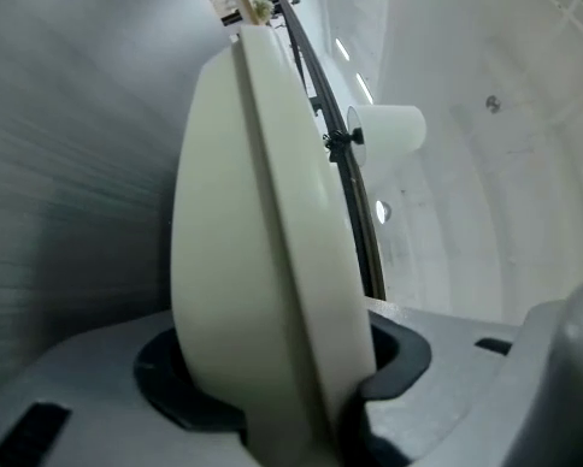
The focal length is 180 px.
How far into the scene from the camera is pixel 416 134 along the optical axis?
1.147 feet

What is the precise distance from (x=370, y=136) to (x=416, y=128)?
0.426ft

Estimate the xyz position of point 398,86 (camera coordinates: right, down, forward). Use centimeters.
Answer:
(165.8, -214.1, 199.5)

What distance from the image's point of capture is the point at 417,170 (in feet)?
12.190

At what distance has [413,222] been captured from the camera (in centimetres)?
450.7

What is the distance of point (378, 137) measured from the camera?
0.345m

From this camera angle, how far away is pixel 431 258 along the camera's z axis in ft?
13.082

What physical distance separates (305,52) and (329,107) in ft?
1.572

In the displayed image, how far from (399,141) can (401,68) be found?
2.688 meters

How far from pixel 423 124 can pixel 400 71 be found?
8.747 feet

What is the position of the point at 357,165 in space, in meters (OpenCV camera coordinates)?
(0.261, -0.261, 0.663)

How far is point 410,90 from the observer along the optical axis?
2041 millimetres

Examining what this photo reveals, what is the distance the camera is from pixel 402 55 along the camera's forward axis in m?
1.466

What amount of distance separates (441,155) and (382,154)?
12.962 ft

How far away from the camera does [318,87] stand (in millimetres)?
687

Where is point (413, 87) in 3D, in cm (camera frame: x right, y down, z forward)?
(191.9, -213.4, 195.3)

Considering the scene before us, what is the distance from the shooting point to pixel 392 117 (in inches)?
12.92
